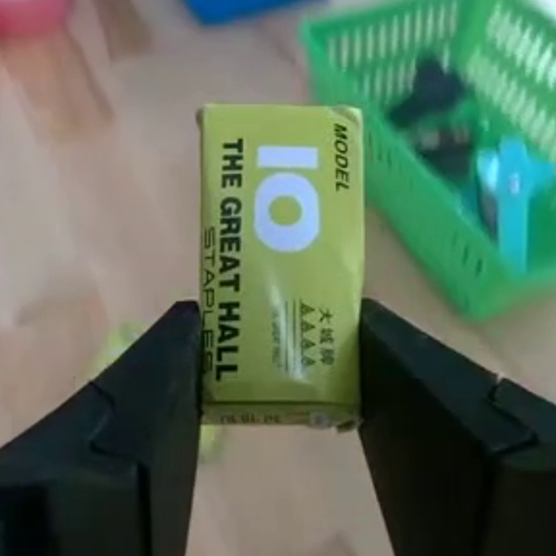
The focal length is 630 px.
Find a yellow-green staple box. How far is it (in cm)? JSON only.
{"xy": [278, 151], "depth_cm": 10.6}
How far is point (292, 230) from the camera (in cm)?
10.1
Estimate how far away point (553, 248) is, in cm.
27.8
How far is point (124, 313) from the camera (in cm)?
25.7
